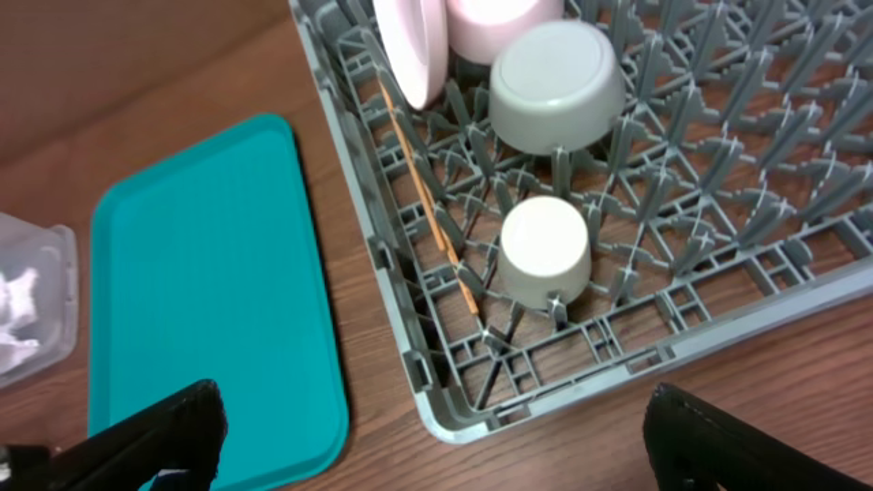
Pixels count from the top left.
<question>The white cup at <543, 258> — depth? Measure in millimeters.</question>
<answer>289</answer>
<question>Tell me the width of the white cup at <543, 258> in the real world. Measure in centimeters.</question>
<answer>5.8</answer>
